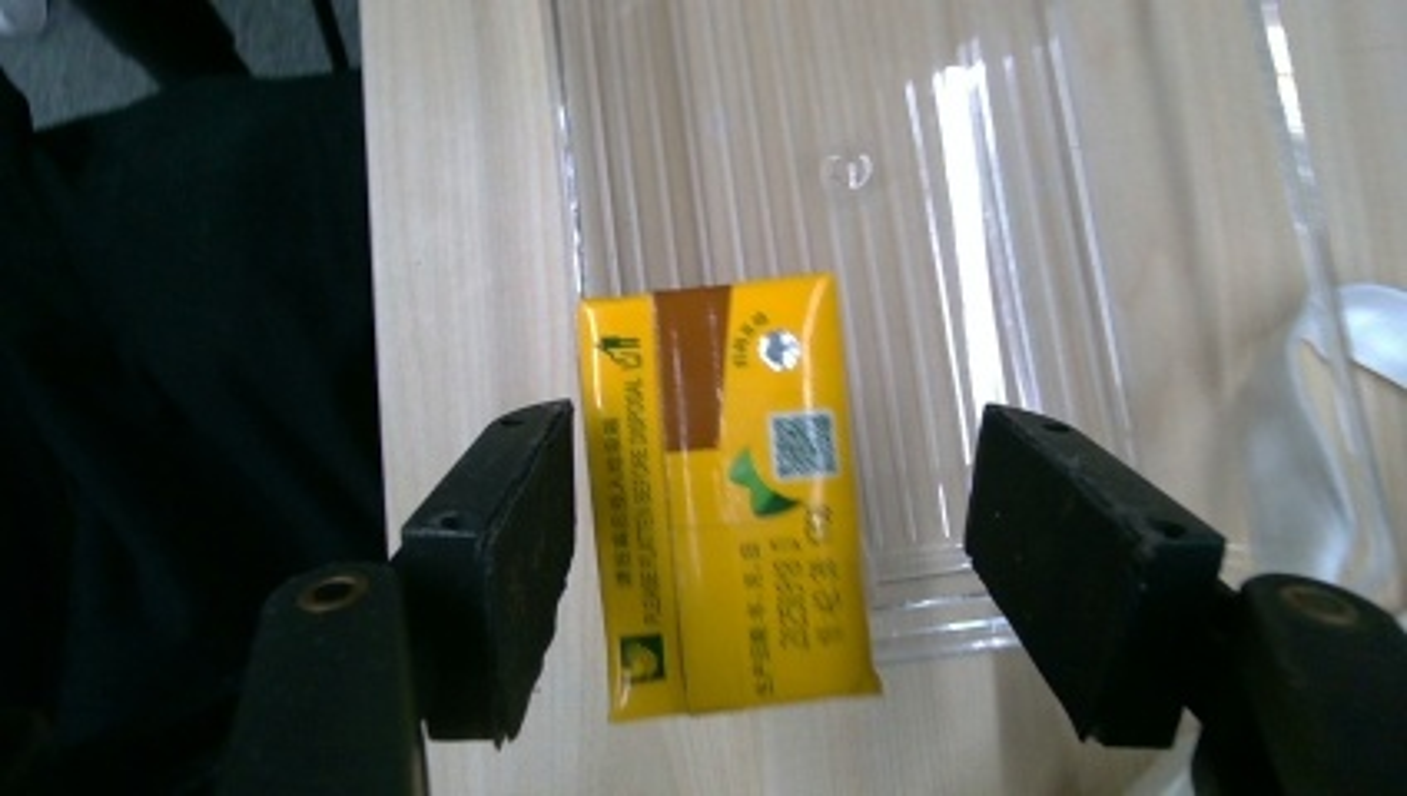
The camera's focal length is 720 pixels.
[INFO] max dimension of the yellow pack: 6cm
[INFO] required jaw opening for the yellow pack: 4cm
